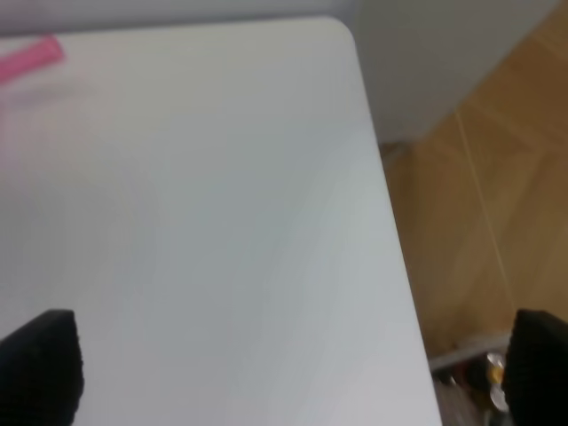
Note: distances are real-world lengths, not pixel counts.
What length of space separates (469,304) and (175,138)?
1053 mm

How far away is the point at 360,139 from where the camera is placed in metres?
0.543

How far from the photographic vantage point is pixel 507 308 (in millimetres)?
1365

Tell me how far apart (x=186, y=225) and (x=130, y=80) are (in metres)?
0.150

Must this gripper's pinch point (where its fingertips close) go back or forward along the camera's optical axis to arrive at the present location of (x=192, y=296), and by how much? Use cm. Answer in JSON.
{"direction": "forward", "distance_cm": 36.2}

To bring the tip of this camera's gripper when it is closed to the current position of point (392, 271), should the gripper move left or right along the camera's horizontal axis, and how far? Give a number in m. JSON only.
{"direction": "right", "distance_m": 0.099}

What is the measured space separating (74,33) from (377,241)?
1.145ft

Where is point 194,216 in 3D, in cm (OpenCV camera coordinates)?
(-8.4, 0.3, 49.8)

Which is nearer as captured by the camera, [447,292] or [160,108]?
[160,108]

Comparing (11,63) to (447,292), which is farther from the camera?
(447,292)

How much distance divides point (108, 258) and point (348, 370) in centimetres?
23.5

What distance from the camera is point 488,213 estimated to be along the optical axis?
4.670ft

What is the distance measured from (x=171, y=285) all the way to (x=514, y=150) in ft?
4.120

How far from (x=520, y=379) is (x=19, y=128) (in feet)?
1.582

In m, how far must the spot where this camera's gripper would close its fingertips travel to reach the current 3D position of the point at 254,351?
0.373

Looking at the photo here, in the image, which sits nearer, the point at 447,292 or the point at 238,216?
the point at 238,216

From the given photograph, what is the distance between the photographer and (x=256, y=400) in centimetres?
47.1

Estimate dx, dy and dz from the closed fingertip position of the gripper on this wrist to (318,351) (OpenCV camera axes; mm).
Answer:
(27, 94, 369)

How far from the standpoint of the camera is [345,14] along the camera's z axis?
58.4 cm

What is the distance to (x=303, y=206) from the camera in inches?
20.36

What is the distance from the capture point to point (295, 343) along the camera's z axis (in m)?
0.487

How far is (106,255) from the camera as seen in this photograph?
1.565 ft

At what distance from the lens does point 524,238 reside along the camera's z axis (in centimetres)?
142.2

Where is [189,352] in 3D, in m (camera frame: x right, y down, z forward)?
(-0.084, 0.121, 0.471)

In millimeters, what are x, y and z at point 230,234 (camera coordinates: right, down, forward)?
(-52, 20, 500)
